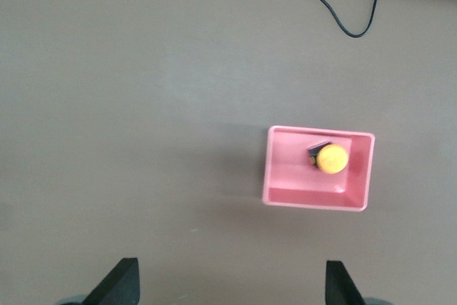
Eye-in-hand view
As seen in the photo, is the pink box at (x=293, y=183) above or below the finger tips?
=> Above.
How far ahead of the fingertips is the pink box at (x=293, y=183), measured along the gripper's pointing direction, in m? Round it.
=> 0.34
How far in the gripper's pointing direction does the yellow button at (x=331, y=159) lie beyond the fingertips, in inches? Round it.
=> 10
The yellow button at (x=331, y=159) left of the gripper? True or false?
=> False.
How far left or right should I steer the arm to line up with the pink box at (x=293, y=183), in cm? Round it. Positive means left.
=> -7
